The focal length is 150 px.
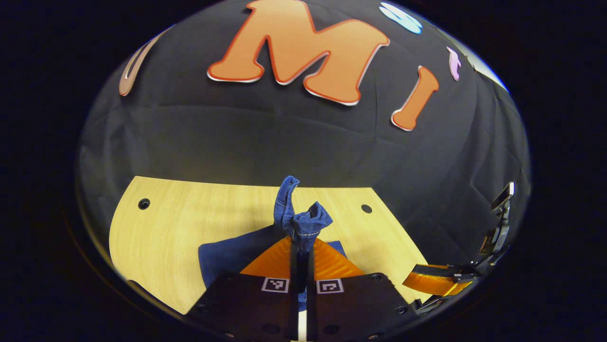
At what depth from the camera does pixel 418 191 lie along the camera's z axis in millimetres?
700

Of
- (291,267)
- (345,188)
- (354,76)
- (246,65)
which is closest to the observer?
(291,267)

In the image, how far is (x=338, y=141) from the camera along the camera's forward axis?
47.5 cm

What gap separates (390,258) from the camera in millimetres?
453

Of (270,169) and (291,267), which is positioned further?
(270,169)

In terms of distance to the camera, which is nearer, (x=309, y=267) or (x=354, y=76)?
(x=309, y=267)

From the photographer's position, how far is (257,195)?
51.8 cm

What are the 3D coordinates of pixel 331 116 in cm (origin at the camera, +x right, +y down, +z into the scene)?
(8.2, -18.6, 39.9)

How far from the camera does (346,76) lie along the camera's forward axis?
1.005 ft

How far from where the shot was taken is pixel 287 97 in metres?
0.331

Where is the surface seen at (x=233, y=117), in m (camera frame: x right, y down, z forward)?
(-0.182, -0.168, 0.339)

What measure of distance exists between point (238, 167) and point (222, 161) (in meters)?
0.060

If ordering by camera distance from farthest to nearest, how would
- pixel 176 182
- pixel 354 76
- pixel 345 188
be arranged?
pixel 345 188
pixel 176 182
pixel 354 76

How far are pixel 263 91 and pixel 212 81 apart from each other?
0.136m

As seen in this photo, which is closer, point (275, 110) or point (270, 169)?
point (275, 110)

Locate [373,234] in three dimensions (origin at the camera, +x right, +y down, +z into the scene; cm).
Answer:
(29.5, 28.7, 54.2)

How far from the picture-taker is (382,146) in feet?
1.754

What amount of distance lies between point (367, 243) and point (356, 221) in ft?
0.400

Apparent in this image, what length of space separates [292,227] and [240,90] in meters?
0.354

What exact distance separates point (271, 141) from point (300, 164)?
14.4 centimetres

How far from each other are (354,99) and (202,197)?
0.602 metres

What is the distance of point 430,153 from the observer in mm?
590

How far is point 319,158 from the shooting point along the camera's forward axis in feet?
1.692
